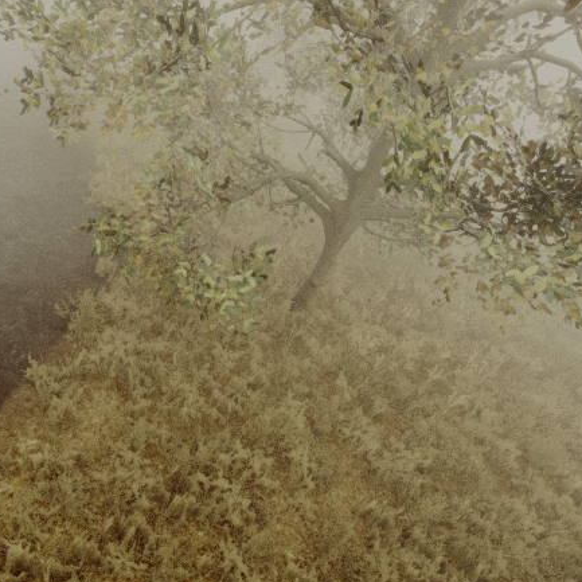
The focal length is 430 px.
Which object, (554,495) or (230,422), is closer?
(230,422)

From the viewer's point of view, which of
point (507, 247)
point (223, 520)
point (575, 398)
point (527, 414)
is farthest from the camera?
point (575, 398)

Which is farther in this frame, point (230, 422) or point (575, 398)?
point (575, 398)

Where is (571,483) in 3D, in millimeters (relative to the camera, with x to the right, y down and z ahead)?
(4187, 2894, 7175)

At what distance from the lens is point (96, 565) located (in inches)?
153

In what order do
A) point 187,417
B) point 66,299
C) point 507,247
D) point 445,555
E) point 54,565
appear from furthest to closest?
point 66,299 → point 445,555 → point 187,417 → point 507,247 → point 54,565

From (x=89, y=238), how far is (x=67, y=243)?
430 millimetres

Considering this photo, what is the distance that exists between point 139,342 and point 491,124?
476cm

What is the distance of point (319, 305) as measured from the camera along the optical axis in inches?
345

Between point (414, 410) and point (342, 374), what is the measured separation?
1.23m

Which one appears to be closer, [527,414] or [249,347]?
[249,347]

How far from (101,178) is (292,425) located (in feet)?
22.4

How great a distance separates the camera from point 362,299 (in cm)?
890

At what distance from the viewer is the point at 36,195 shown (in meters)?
7.78

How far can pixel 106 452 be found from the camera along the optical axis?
4.63 metres

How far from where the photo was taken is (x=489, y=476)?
6.01 metres

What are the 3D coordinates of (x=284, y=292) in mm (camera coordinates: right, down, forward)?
(-171, 12, 8097)

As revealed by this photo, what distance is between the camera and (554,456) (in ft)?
24.4

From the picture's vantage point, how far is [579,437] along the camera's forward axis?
888 cm

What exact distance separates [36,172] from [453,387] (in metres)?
8.93

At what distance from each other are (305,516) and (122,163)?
8.13 m

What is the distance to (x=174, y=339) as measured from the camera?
6414 millimetres

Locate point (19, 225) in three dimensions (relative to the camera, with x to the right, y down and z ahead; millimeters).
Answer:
(-4746, -1151, 6957)
